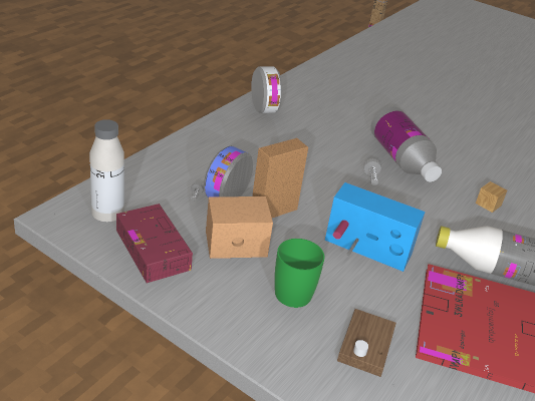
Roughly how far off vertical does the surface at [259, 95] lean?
~0 deg.
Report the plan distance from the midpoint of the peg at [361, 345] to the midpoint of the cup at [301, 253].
~12.3 cm.
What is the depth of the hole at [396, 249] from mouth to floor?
~0.7 cm.
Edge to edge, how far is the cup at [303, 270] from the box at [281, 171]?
~11.8 cm.
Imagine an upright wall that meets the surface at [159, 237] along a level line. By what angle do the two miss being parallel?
~90 deg.
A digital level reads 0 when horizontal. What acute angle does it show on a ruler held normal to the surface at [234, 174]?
~1 deg.
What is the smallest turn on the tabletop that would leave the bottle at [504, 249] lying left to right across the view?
~16 deg.
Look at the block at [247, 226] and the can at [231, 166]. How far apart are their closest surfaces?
~3.4 cm.
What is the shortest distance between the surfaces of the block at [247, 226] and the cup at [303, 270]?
~4.5 cm.
